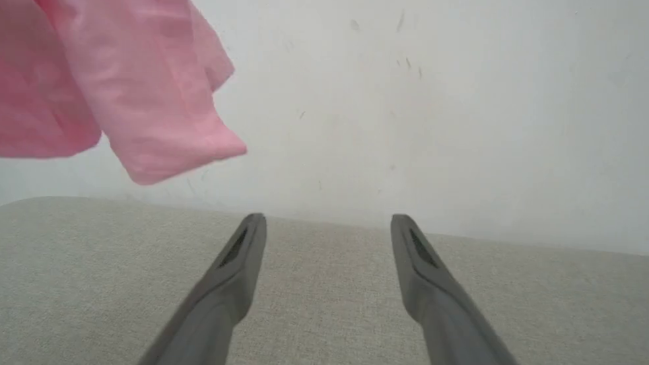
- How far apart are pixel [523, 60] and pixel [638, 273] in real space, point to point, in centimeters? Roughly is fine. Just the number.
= 30
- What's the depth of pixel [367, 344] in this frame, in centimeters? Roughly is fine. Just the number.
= 27
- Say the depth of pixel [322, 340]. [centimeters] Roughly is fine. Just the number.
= 27
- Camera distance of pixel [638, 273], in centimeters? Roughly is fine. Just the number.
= 37
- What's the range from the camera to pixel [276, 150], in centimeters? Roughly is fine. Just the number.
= 57
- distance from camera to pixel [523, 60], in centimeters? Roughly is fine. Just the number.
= 43
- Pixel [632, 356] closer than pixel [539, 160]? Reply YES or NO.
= YES
